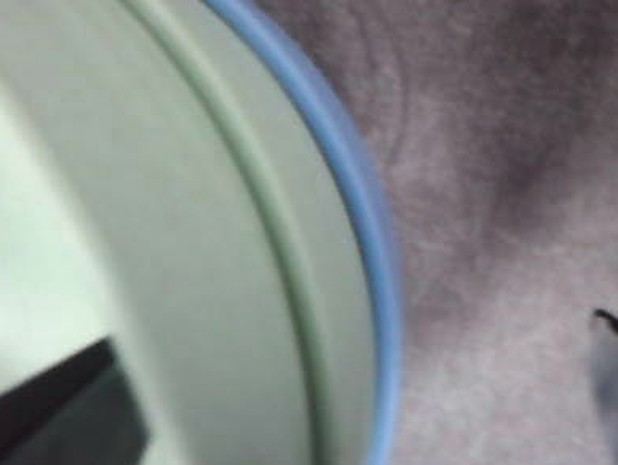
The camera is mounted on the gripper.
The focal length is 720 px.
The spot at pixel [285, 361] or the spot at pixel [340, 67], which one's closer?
the spot at pixel [285, 361]
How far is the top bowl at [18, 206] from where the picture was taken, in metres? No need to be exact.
approximately 0.17 m
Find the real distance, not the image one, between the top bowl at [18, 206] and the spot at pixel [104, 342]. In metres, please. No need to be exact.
approximately 0.06 m
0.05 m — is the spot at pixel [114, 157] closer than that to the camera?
nope
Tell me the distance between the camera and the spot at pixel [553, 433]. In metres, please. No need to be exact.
approximately 0.16 m
